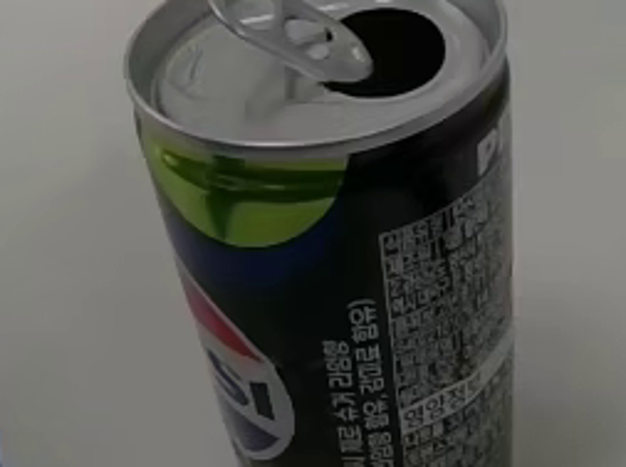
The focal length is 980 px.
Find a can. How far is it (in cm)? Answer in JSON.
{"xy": [325, 260], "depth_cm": 12.4}
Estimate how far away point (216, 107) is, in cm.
12.6
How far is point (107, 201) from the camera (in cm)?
27.7
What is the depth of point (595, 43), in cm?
31.6
